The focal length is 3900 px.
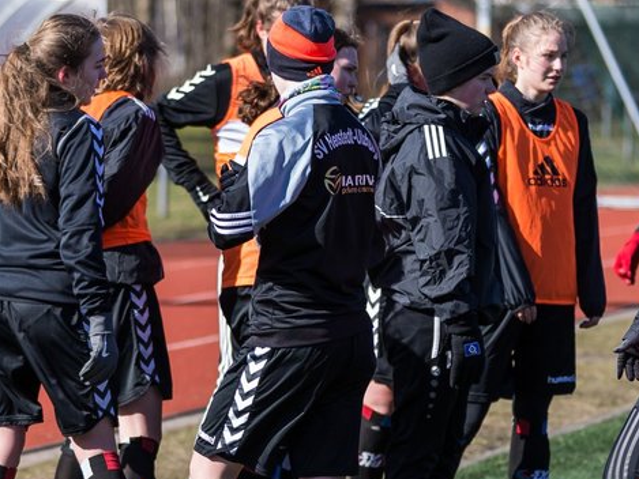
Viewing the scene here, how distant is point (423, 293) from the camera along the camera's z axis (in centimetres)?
1251

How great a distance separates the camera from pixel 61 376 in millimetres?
11631

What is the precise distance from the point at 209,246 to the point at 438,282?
80.4 ft

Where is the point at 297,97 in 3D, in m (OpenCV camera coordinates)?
(-0.06, -0.40, 10.93)

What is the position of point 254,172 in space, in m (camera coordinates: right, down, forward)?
(-0.18, -0.18, 10.61)

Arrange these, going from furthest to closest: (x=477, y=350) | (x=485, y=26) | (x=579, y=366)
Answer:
(x=485, y=26)
(x=579, y=366)
(x=477, y=350)

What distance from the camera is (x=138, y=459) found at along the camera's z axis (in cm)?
1289

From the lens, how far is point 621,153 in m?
49.9

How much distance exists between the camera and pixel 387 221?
12.7 m

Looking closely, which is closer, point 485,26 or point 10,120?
point 10,120

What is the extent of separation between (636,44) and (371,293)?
37.0 m

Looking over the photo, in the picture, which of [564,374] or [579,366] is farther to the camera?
[579,366]

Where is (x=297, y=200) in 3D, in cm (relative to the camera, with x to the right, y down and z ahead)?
(-6, -11, 1077)

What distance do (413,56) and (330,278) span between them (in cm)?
318

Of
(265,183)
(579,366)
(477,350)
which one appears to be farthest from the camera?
(579,366)

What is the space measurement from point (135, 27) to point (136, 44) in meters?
0.13

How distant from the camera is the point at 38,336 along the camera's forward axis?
457 inches

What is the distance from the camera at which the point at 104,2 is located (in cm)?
3839

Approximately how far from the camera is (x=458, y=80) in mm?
12544

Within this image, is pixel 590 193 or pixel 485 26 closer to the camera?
pixel 590 193

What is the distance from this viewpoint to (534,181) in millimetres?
13639

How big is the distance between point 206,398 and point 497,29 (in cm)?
2709

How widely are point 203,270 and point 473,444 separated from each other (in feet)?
48.3
